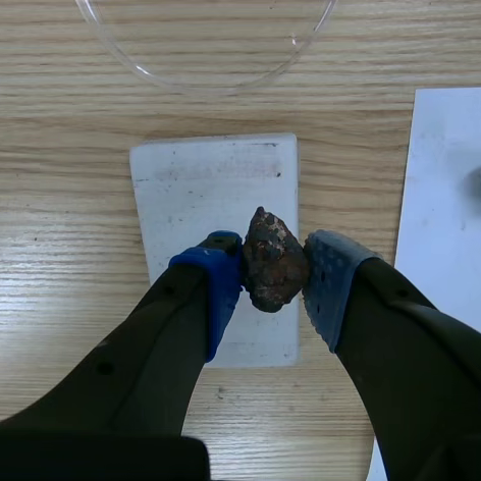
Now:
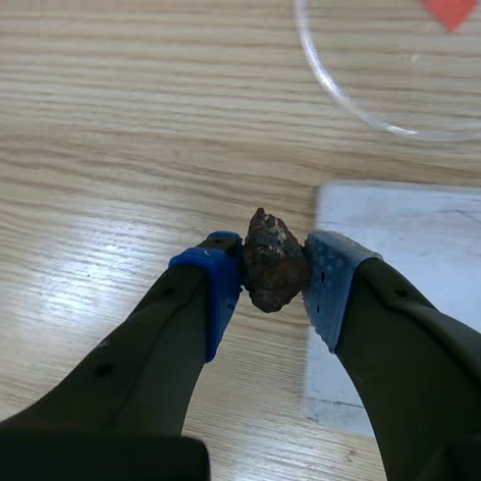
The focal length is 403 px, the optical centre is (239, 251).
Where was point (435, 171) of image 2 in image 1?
[227, 124]
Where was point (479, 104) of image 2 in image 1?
[248, 61]
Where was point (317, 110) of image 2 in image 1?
[115, 79]
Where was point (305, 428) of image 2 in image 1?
hidden
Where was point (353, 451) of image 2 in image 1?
[221, 389]
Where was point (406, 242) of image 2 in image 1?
[208, 188]
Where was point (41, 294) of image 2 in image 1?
out of view
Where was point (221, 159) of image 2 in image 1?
[39, 136]
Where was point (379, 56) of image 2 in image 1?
[157, 25]
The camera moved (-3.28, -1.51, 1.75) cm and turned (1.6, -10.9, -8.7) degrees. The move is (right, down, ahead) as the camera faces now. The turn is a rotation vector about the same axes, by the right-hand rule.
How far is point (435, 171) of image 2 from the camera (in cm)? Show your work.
Match in image 1: (227, 124)
Lens distortion: small
Corrected for the turn = (227, 124) rotated by (-1.6, 10.9, 8.7) degrees = (323, 140)
Shift in x = 323 - 435 = -112 px
Pixels from centre = 323 - 239 = 84 px
Depth = (focal length * move right - pixels from centre * move ahead) / shift = (403 * (-3.28) - 84 * 1.75) / (-112) = (-1321.84 - 147) / (-112) = -1468.84 / (-112) = 13.1 cm
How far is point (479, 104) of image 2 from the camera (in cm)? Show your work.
Match in image 1: (248, 61)
Lens distortion: small
Corrected for the turn = (248, 61) rotated by (-1.6, 10.9, 8.7) degrees = (354, 79)
Shift in x = 354 - 479 = -125 px
Pixels from centre = 354 - 239 = 115 px
Depth = (focal length * move right - pixels from centre * move ahead) / shift = (403 * (-3.28) - 115 * 1.75) / (-125) = (-1321.84 - 201.25) / (-125) = -1523.09 / (-125) = 12.2 cm
